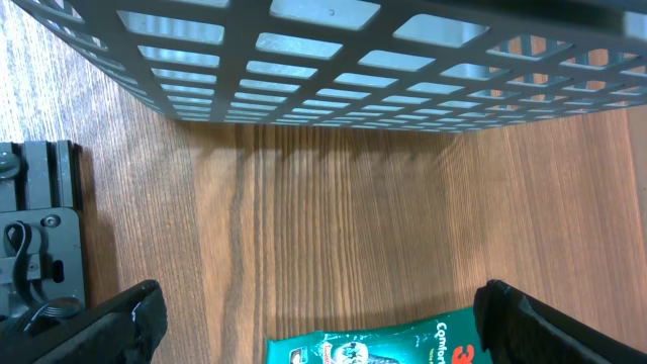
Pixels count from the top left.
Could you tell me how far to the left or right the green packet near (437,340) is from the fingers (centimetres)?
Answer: Right by 12.0 centimetres
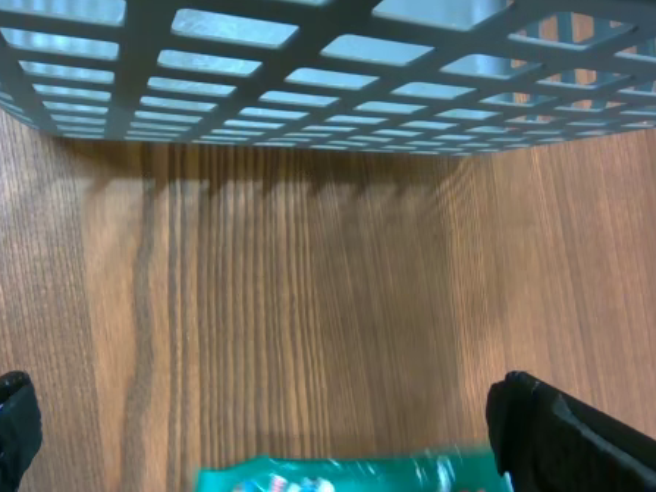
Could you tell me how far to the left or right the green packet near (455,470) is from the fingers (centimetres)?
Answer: Right by 14.1 centimetres
